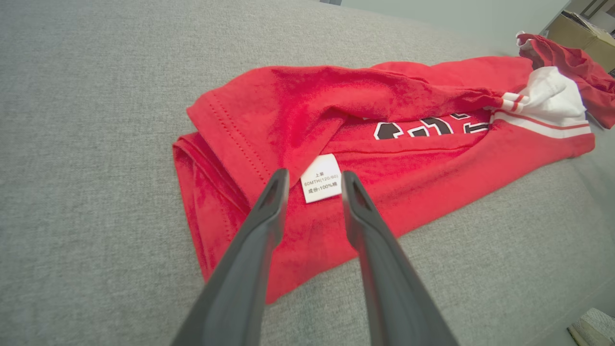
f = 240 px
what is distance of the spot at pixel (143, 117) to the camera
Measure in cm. Around 14.4 cm.
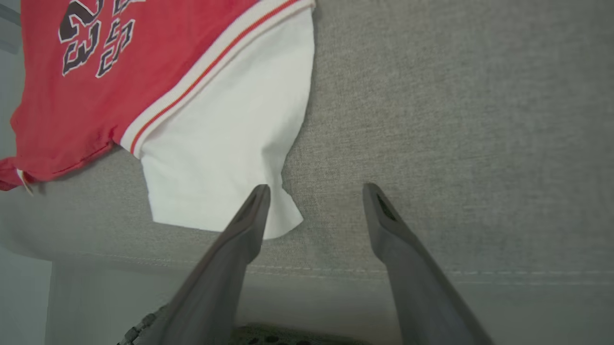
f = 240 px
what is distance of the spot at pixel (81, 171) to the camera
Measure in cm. Around 21.9 cm.
